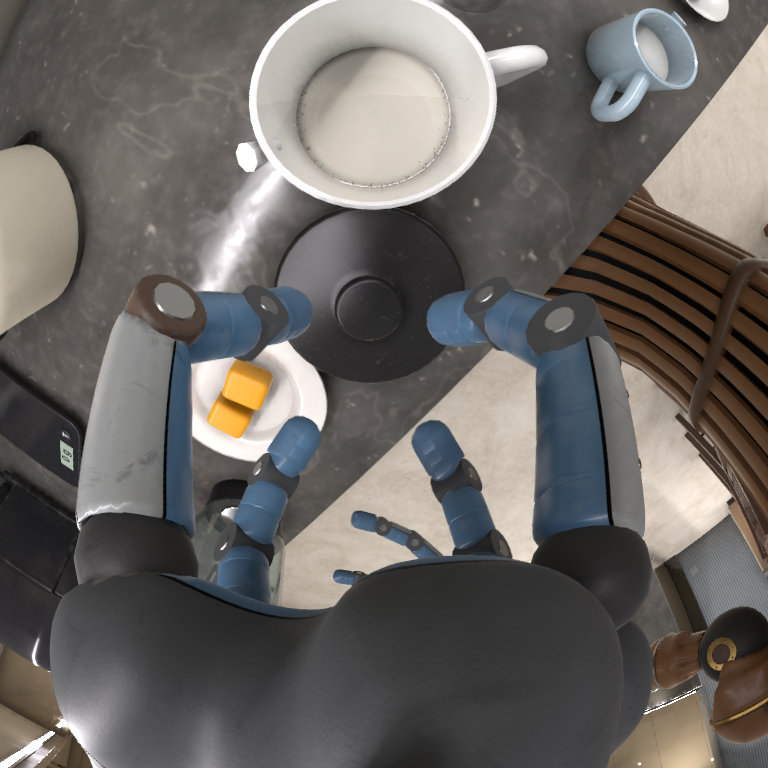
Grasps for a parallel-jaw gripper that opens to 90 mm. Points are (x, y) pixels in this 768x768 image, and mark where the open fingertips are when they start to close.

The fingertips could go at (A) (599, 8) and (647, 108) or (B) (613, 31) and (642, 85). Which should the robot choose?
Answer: A

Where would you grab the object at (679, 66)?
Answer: [[595, 13], [654, 108]]

